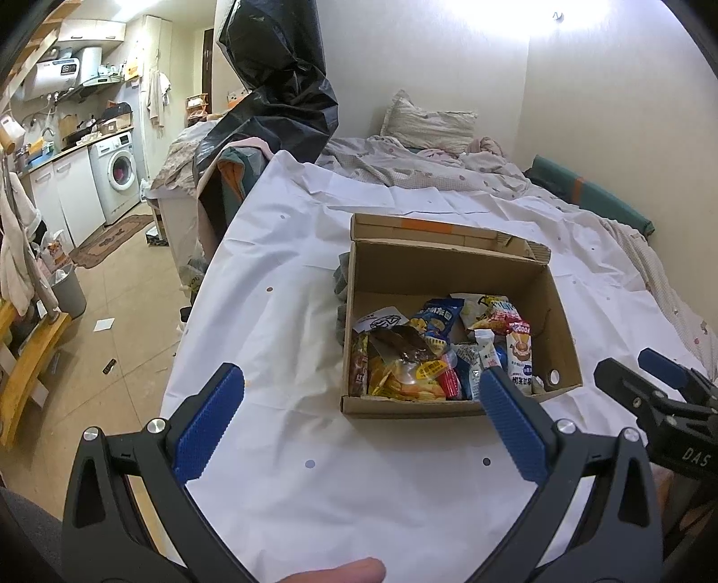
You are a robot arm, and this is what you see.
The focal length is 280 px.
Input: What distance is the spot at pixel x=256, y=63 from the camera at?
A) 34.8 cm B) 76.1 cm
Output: B
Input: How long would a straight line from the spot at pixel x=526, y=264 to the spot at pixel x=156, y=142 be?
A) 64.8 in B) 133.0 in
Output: B
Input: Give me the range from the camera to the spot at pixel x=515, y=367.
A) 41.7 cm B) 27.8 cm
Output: B
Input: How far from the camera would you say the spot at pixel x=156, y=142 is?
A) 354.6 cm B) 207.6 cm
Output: B
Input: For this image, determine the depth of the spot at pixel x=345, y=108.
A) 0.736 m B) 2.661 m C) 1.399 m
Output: C
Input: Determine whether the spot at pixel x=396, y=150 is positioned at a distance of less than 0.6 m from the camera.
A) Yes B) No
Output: B
